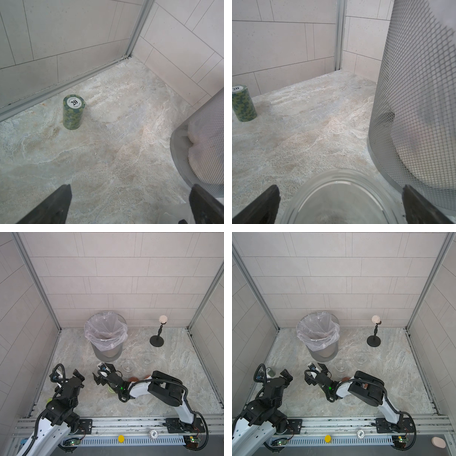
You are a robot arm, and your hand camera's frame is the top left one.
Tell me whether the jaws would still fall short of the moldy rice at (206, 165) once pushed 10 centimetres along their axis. Yes.
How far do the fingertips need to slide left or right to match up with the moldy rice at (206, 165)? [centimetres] 19.8 to the right
